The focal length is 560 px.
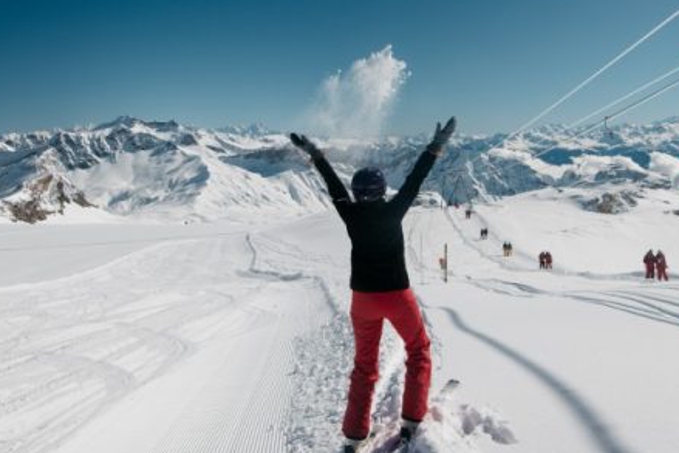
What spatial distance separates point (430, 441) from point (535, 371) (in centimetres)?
197

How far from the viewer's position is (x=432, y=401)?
4958 millimetres

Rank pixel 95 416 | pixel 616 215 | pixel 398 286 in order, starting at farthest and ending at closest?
1. pixel 616 215
2. pixel 95 416
3. pixel 398 286

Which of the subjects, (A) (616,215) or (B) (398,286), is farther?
(A) (616,215)

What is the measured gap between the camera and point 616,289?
40.9 feet

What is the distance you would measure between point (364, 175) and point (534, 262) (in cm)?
2997

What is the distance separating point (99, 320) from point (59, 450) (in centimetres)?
718

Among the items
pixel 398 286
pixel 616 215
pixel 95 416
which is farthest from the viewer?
pixel 616 215

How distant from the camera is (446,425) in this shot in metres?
4.45

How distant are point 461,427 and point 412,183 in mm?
1883

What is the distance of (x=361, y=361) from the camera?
431cm

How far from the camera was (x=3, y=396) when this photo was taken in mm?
7324

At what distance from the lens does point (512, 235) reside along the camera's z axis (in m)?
39.5

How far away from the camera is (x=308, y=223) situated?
52.0 meters

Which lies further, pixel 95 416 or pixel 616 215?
pixel 616 215

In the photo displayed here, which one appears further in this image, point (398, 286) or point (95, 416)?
point (95, 416)

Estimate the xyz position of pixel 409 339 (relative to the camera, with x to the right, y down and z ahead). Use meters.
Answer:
(0.54, 0.83, 4.36)

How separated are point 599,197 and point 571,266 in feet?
90.7

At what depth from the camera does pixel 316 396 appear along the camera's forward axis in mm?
6108

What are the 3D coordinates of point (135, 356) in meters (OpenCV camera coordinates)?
(-3.15, 1.97, 9.27)

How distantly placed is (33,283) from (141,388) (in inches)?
547

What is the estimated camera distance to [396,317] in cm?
427

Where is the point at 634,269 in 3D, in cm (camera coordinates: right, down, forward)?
(1767, 250, 3337)
